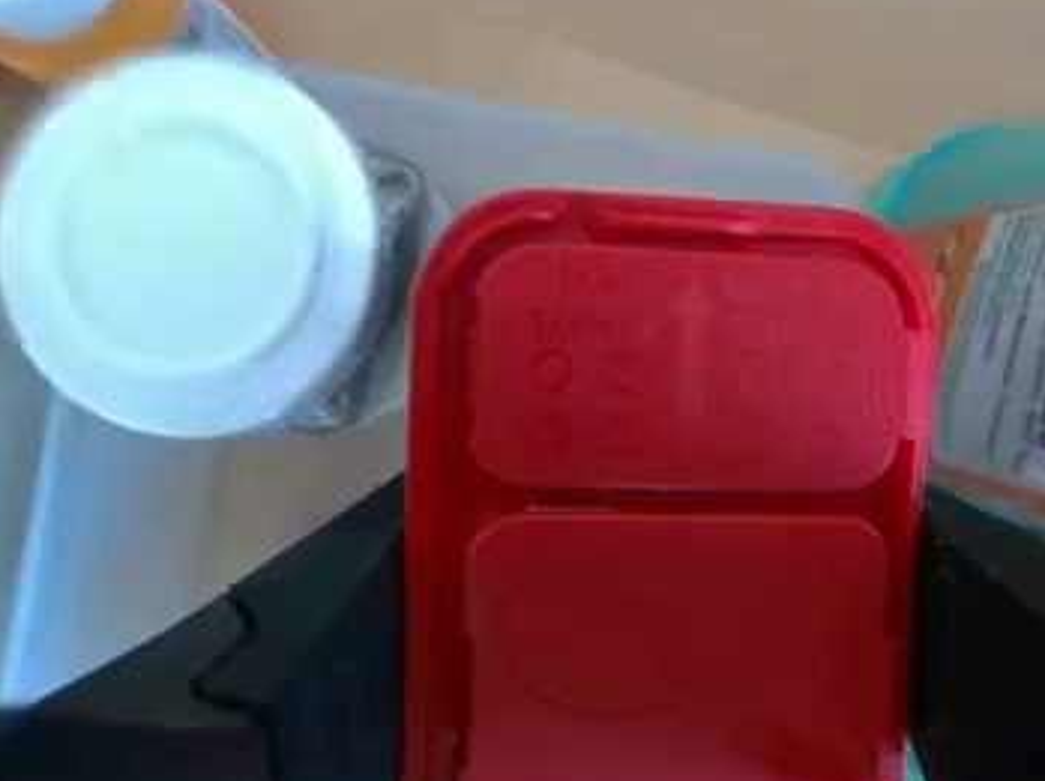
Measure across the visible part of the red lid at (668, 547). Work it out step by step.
True size ≈ 4.6 cm
Endpoints: (407, 539), (910, 555)
Size in pixels = √((910 - 407)² + (555 - 539)²) = 503 px
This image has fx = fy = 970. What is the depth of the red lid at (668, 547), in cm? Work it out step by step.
Distance from the camera = focal length · true size / size in pixels = 970 · 4.6 / 503 = 8.9 cm
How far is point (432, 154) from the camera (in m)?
0.222
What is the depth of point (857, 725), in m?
0.086
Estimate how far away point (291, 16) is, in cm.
22.1
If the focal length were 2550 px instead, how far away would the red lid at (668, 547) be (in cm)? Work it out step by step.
Distance from the camera = focal length · true size / size in pixels = 2550 · 4.6 / 503 = 23.3 cm
